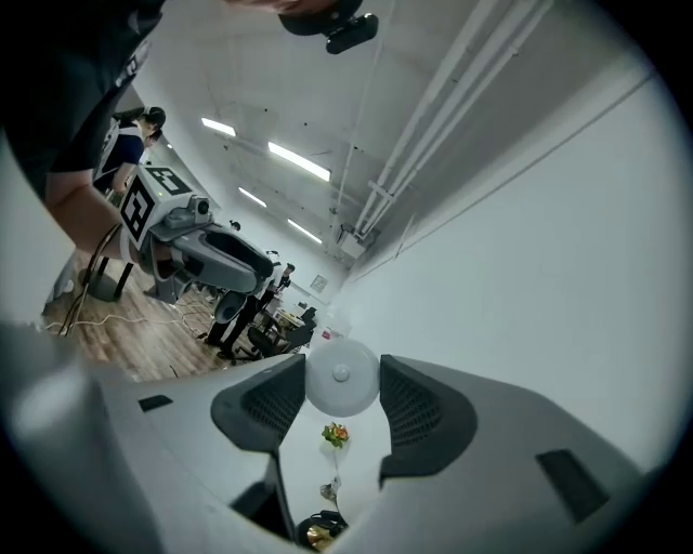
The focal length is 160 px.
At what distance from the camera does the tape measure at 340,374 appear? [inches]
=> ~3.6 inches
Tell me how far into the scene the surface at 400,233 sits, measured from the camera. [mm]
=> ~1809 millimetres
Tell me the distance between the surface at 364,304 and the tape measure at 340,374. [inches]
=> ~58.7 inches
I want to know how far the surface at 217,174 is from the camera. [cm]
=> ~389.2 centimetres
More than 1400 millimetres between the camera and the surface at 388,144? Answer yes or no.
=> yes
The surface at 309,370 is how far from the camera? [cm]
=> ~9.3 centimetres
